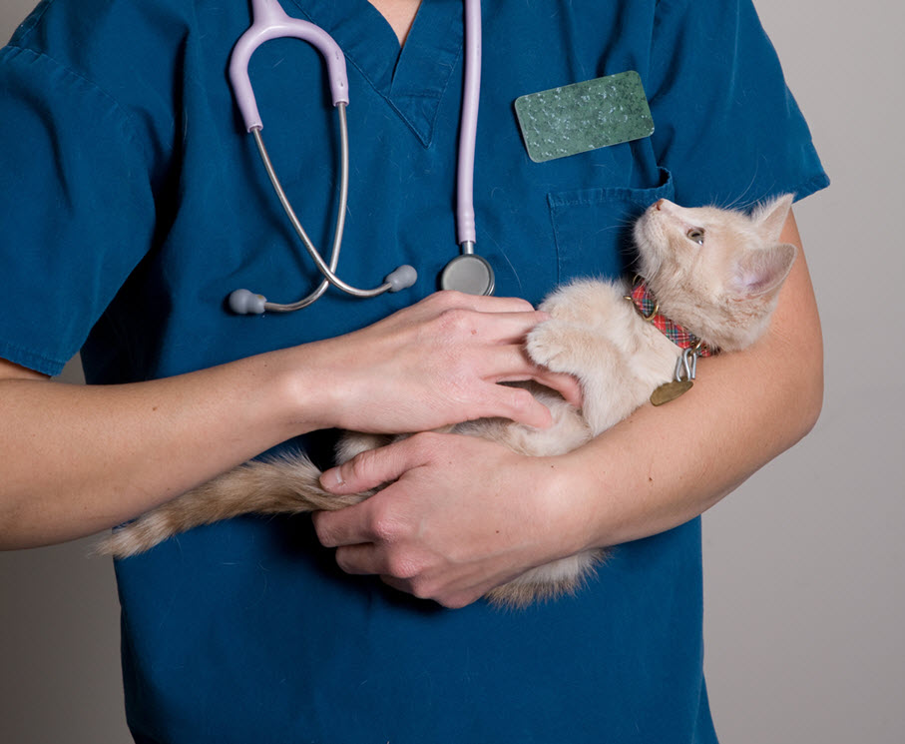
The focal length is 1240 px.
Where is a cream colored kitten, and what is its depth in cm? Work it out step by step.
Pixel: (574, 341)
Edges: (100, 550), (793, 251)
Apparent size = sqrt((793 - 100)^2 + (550 - 251)^2) = 755 px
True size: about 43.9 cm
Distance from the camera = focal length * true size / apparent size = 1240 * 43.9 / 755 = 72.1 cm
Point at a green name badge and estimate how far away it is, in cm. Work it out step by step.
Pixel: (584, 116)
Edges: (522, 130), (647, 102)
Apparent size = sqrt((647 - 522)^2 + (130 - 102)^2) = 128 px
True size: about 7.1 cm
Distance from the camera = focal length * true size / apparent size = 1240 * 7.1 / 128 = 68.8 cm
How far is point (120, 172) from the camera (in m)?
0.622
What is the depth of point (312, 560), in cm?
67.5
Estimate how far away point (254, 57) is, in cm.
65.8
